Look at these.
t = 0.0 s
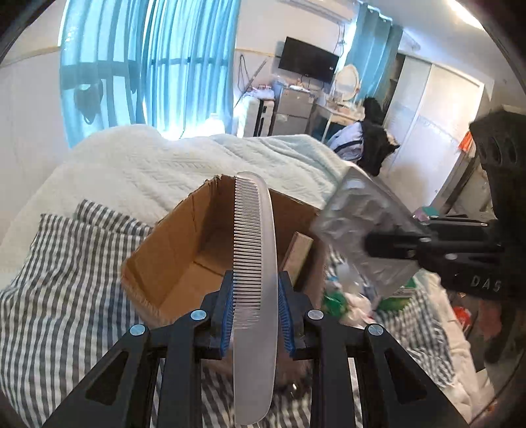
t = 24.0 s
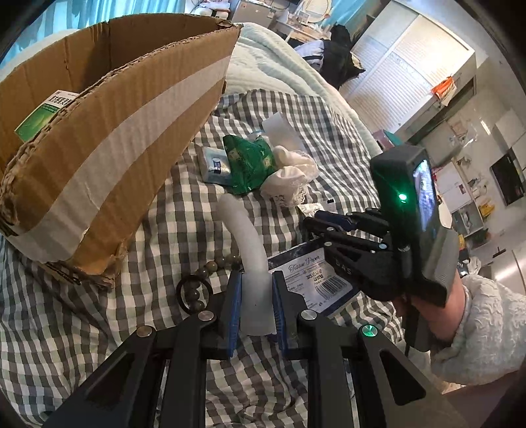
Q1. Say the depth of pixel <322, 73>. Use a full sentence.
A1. Pixel <322, 73> lies at roughly 144.3 centimeters from the camera.

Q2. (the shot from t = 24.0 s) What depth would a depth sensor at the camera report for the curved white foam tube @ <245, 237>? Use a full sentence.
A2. From where the picture was taken, the curved white foam tube @ <245, 237> is about 12.8 centimeters away.

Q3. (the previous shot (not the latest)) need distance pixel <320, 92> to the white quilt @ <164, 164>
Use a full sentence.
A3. The real-world distance between pixel <320, 92> and the white quilt @ <164, 164> is approximately 248.1 centimeters.

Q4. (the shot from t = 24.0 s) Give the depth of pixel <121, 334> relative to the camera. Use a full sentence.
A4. Along the camera's viewing axis, pixel <121, 334> is 12.5 centimeters out.

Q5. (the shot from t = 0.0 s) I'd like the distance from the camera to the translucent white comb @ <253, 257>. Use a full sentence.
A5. From where the picture was taken, the translucent white comb @ <253, 257> is about 11.6 centimeters away.

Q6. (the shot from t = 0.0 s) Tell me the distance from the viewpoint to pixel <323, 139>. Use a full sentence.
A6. The estimated depth of pixel <323, 139> from the camera is 224.4 centimeters.

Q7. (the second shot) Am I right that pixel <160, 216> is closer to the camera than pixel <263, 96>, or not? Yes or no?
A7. yes

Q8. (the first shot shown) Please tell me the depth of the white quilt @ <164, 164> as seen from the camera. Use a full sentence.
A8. The white quilt @ <164, 164> sits 58.5 centimeters from the camera.

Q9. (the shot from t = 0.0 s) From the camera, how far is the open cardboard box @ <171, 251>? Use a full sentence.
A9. The estimated depth of the open cardboard box @ <171, 251> from the camera is 31.4 centimeters.

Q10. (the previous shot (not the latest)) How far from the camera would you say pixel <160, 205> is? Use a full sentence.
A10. Measured from the camera, pixel <160, 205> is 47.7 centimeters away.

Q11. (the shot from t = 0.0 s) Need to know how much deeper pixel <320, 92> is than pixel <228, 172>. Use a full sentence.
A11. From the viewpoint, pixel <320, 92> is farther than pixel <228, 172> by approximately 152.9 centimeters.

